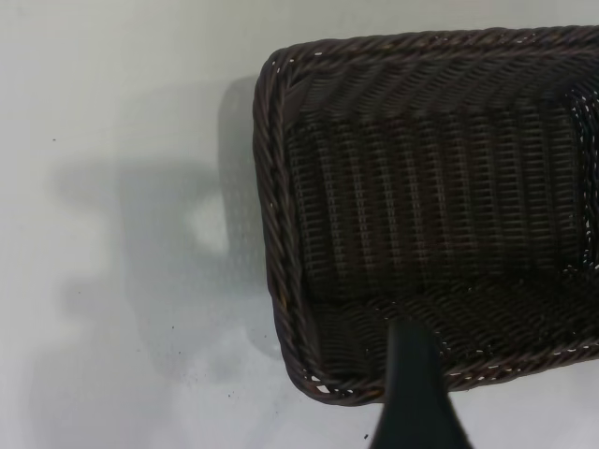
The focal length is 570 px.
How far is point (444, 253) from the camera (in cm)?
42.7
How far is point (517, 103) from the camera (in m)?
0.429
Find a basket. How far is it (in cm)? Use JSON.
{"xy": [427, 170], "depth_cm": 42.3}
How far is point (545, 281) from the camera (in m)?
0.434
